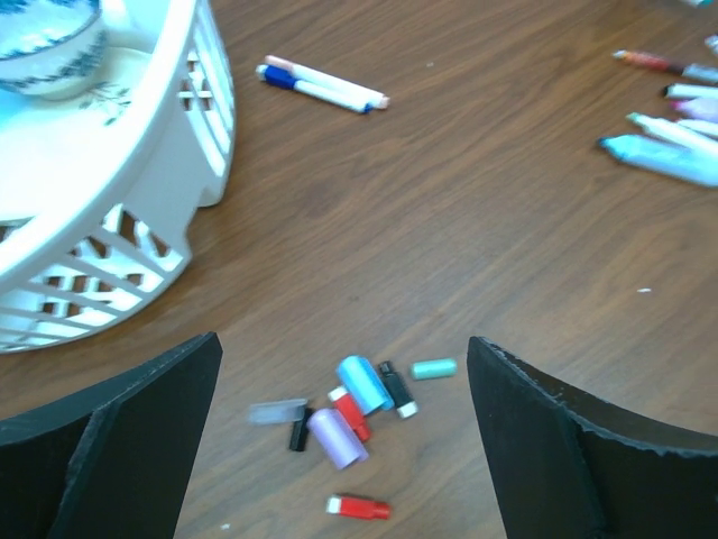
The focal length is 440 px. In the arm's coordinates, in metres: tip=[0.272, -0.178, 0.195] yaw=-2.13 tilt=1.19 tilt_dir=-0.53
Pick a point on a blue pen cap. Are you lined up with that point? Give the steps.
Blue pen cap: at (355, 371)
Going straight down, the gripper lands at: (366, 388)
Offset right in the picture ≈ -0.007 m
Offset up in the picture ≈ 0.012 m
Picture right, in the arm's axes = (cos(yaw), sin(yaw)) = (cos(-2.13), sin(-2.13)) = (-0.531, -0.848)
Picture up, in the arm's axes = (-sin(yaw), cos(yaw)) = (0.848, -0.531)
Move = offset right × picture right + offset up × picture up = -0.007 × (-0.531, -0.848) + 0.012 × (0.848, -0.531) = (0.014, 0.000) m
Goal = tip + move = (0.272, -0.178) + (0.014, 0.000) = (0.286, -0.178) m
Distance to move = √(0.014² + 0.000²) = 0.014 m
Lined up (within 0.02 m)? 0.014 < 0.02, so yes
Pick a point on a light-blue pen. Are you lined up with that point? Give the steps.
Light-blue pen: at (671, 160)
Going straight down, the gripper lands at: (366, 388)
Offset right in the picture ≈ 0.250 m
Offset up in the picture ≈ 0.179 m
Picture right, in the arm's axes = (cos(yaw), sin(yaw)) = (cos(-2.13), sin(-2.13)) = (-0.531, -0.848)
Picture up, in the arm's axes = (-sin(yaw), cos(yaw)) = (0.848, -0.531)
Move = offset right × picture right + offset up × picture up = 0.250 × (-0.531, -0.848) + 0.179 × (0.848, -0.531) = (0.019, -0.307) m
Goal = tip + move = (0.272, -0.178) + (0.019, -0.307) = (0.291, -0.485) m
Distance to move = √(0.019² + (-0.307)²) = 0.308 m
Lined up (within 0.02 m)? 0.308 ≥ 0.02, so no
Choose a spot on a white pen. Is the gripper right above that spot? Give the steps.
White pen: at (377, 100)
Going straight down, the gripper lands at: (366, 388)
Offset right in the picture ≈ 0.010 m
Offset up in the picture ≈ 0.247 m
Picture right, in the arm's axes = (cos(yaw), sin(yaw)) = (cos(-2.13), sin(-2.13)) = (-0.531, -0.848)
Picture up, in the arm's axes = (-sin(yaw), cos(yaw)) = (0.848, -0.531)
Move = offset right × picture right + offset up × picture up = 0.010 × (-0.531, -0.848) + 0.247 × (0.848, -0.531) = (0.204, -0.140) m
Goal = tip + move = (0.272, -0.178) + (0.204, -0.140) = (0.476, -0.318) m
Distance to move = √(0.204² + (-0.140)²) = 0.247 m
Lined up (within 0.02 m)? 0.247 ≥ 0.02, so no
